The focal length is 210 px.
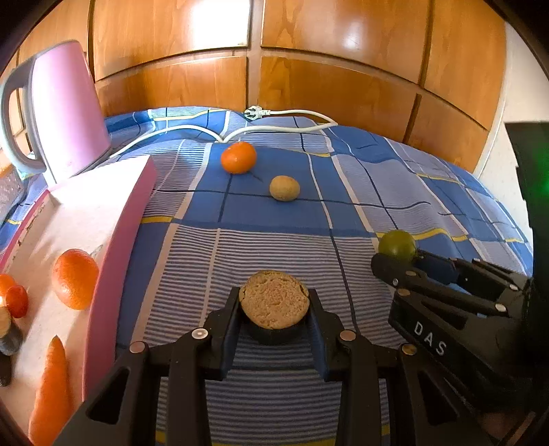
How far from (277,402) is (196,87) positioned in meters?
0.483

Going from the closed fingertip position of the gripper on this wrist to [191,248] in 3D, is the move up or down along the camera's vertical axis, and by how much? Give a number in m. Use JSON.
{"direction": "up", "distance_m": 0.028}

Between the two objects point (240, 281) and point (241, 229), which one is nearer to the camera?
point (240, 281)

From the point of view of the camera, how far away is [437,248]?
0.171 m

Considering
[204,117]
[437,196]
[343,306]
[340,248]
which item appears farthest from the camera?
[204,117]

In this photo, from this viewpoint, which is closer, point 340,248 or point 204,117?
point 340,248

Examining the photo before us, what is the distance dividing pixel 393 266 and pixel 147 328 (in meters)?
0.162

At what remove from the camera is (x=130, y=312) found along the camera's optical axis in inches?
4.15

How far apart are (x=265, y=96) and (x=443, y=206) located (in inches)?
15.02

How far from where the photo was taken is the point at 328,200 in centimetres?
21.0

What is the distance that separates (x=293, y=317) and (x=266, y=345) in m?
0.027

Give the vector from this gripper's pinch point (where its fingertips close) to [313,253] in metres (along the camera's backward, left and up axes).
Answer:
(-0.027, -0.031, 0.024)

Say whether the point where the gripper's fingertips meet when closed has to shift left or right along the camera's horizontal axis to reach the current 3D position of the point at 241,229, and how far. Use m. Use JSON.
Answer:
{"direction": "left", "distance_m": 0.025}

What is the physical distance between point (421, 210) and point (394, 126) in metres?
0.322

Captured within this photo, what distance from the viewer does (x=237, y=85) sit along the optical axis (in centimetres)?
33.4

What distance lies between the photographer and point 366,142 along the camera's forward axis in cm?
33.5

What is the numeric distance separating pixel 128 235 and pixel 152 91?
38.6cm

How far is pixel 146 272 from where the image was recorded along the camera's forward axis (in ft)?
0.421

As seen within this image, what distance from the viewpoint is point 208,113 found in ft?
1.139

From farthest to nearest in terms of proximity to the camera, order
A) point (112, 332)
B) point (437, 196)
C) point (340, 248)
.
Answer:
point (437, 196) > point (340, 248) > point (112, 332)

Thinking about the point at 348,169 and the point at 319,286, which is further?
the point at 348,169

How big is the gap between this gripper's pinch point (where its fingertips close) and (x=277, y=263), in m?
0.025

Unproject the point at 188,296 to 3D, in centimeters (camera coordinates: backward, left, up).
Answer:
(-12.2, 5.3, -3.6)

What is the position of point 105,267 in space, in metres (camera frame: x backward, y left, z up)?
(-0.092, 0.096, -0.017)

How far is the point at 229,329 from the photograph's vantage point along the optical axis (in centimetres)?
8.1

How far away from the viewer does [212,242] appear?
0.511 feet

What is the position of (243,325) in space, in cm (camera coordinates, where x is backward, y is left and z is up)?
(-11.1, 1.6, -4.9)
